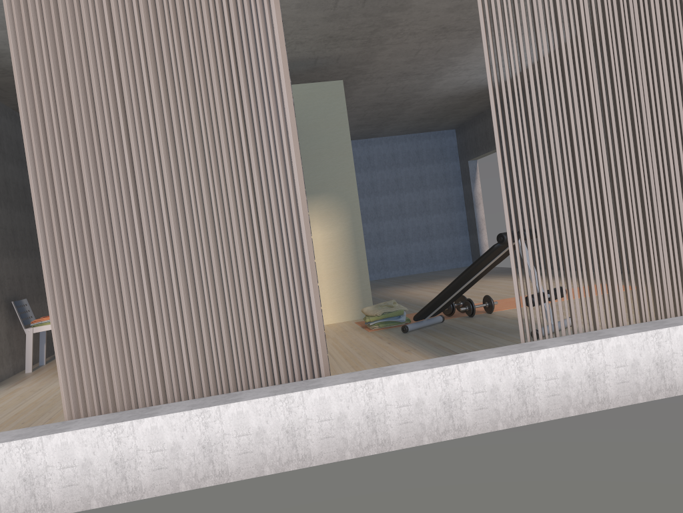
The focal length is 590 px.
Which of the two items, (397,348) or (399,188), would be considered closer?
(397,348)

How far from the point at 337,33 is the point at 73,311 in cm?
397

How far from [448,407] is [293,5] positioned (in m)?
3.57

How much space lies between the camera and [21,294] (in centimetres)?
604

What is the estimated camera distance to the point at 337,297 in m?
6.21

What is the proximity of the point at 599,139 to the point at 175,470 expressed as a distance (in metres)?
2.40

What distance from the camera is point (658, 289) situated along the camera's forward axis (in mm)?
2881

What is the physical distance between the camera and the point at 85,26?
96.8 inches

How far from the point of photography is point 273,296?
2.58 m

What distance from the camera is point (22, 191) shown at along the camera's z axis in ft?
21.3

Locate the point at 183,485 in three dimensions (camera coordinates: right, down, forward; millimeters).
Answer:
(-623, 901, 2325)

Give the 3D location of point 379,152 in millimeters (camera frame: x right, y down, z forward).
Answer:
(742, -2043, 11651)

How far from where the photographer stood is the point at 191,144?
2524mm

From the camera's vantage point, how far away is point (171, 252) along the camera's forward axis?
8.24 feet

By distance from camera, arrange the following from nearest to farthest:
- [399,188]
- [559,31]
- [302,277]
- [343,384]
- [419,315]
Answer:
[343,384] → [302,277] → [559,31] → [419,315] → [399,188]

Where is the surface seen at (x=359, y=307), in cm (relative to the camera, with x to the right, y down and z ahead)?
(19, 54, 624)

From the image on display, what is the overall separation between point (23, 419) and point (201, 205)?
2219mm

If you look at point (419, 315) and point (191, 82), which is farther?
point (419, 315)

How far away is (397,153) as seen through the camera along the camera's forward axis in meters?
11.7

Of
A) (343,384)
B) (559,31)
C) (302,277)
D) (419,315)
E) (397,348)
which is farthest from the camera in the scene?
(419,315)

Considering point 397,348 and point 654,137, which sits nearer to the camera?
point 654,137

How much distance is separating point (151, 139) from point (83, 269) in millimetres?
616

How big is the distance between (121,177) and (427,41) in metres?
4.49
